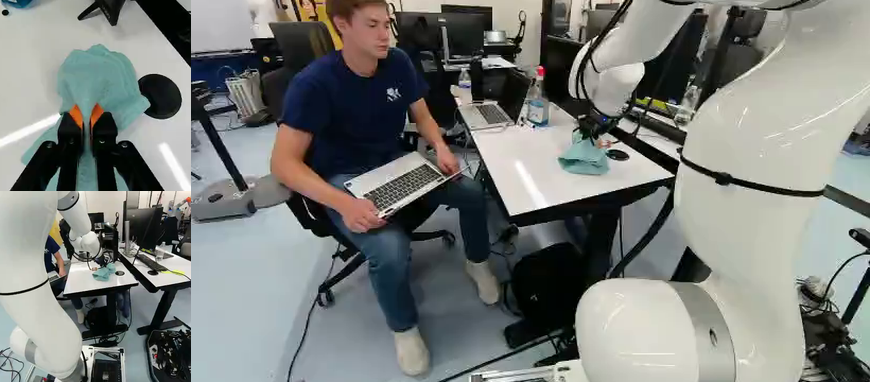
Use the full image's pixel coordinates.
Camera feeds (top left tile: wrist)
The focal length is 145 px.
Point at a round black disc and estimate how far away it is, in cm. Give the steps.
Position in the image: (162, 96)
Endpoints: (156, 74), (166, 118)
Size in pixels = sqrt((166 - 156)**2 + (118 - 74)**2) = 45 px
Actual size ~ 8.8 cm
Depth = focal length * actual size / size in pixels = 145 * 8.8 / 45 = 28.4 cm
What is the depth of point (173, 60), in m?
0.308
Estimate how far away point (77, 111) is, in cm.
14.3
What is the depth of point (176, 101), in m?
0.276
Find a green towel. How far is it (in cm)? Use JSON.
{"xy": [95, 78], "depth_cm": 17.2}
